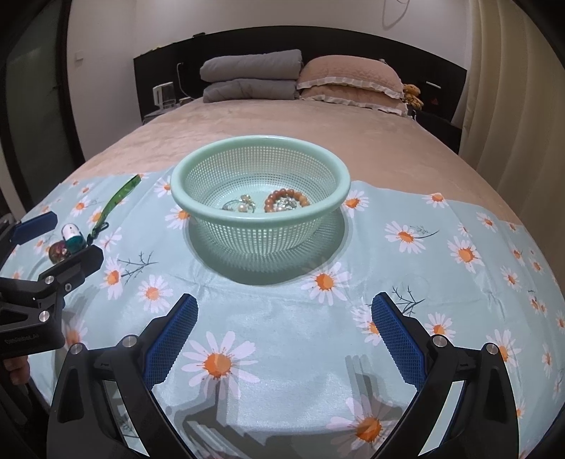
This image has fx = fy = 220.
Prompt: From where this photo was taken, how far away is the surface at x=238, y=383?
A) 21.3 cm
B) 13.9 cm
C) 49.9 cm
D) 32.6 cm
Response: B)

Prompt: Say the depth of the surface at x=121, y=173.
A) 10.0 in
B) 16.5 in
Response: B)

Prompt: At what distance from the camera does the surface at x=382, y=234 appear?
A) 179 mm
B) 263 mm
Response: B)

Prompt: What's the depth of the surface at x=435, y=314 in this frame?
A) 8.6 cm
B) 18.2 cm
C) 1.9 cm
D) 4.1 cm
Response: B)

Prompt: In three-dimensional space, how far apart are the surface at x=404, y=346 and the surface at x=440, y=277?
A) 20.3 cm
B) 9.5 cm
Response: A)

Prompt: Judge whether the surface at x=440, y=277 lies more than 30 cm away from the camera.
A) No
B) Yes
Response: A)

